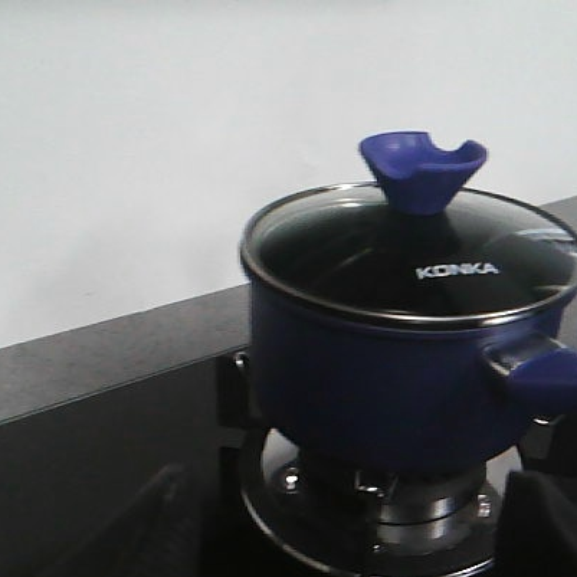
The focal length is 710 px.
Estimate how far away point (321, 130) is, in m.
0.601
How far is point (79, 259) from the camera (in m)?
0.524
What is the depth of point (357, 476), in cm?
33.9
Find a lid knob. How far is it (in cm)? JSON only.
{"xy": [419, 176], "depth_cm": 31.3}
